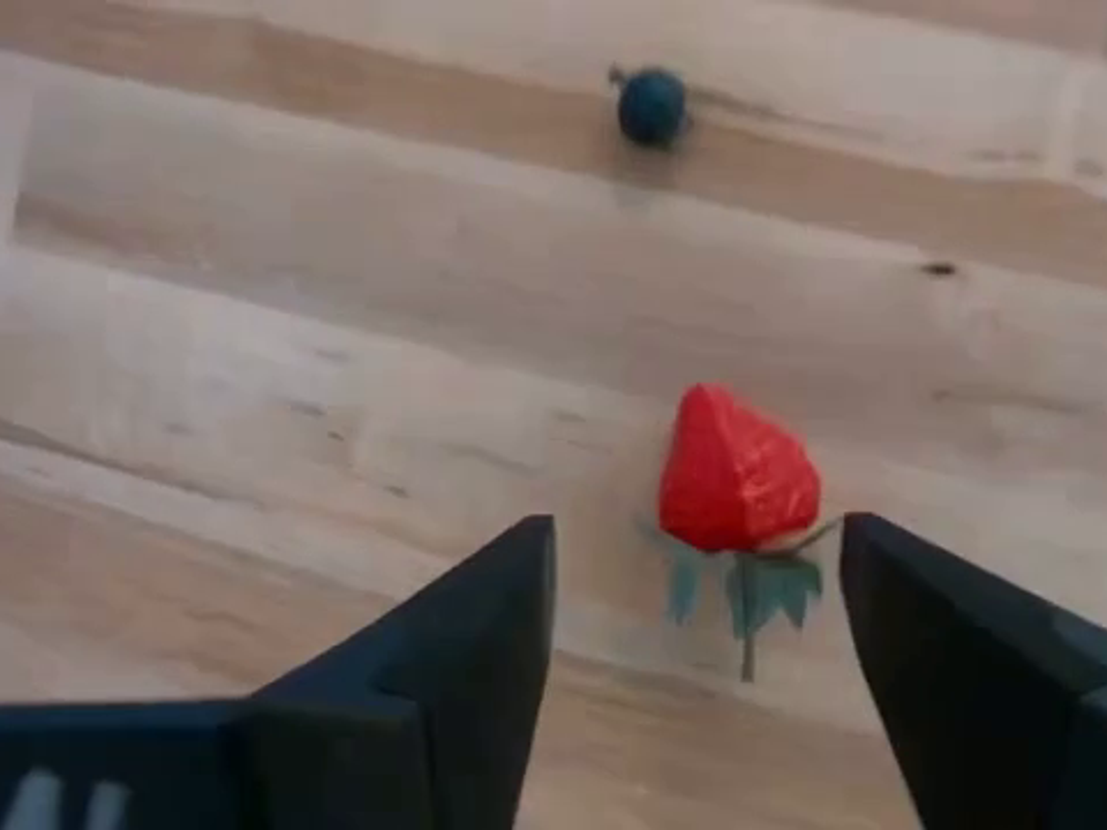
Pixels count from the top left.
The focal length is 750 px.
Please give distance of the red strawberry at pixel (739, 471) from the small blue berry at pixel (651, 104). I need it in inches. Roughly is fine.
Approx. 3 inches.
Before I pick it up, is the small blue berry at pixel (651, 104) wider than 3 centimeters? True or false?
False.
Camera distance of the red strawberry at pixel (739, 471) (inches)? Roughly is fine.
Approx. 5 inches.
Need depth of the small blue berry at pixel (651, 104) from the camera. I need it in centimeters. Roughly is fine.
Approx. 15 centimeters.
